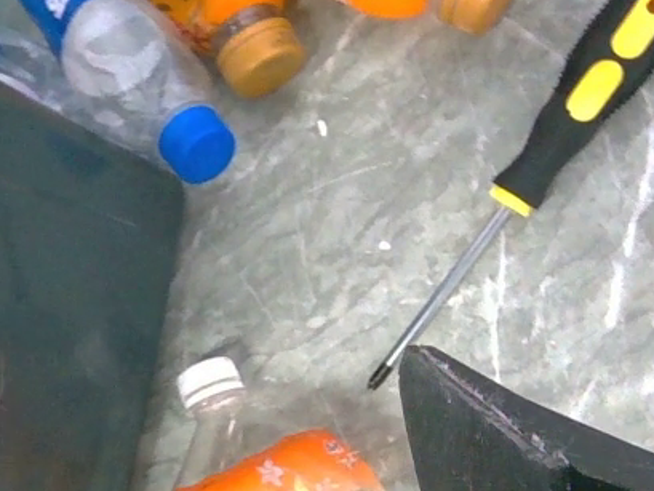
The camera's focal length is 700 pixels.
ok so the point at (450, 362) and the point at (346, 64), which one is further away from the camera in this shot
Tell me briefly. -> Farther: the point at (346, 64)
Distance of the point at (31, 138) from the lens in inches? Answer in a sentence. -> The point at (31, 138) sits about 9.7 inches away.
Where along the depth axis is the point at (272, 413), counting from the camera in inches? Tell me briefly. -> 13.2 inches from the camera.
